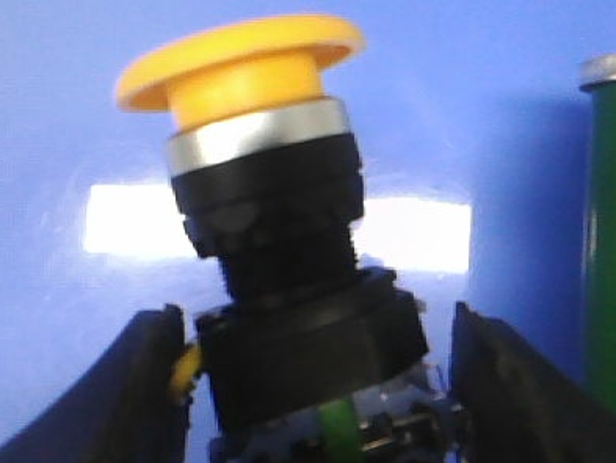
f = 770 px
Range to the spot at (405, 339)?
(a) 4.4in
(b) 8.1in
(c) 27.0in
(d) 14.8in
(a) 4.4in
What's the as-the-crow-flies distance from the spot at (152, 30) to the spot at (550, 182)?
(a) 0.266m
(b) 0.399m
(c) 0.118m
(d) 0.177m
(c) 0.118m
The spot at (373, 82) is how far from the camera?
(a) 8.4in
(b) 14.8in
(a) 8.4in
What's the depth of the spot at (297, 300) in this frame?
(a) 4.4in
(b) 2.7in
(a) 4.4in
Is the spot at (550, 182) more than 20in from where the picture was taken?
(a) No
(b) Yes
(a) No
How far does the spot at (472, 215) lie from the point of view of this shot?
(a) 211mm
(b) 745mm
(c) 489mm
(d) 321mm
(a) 211mm
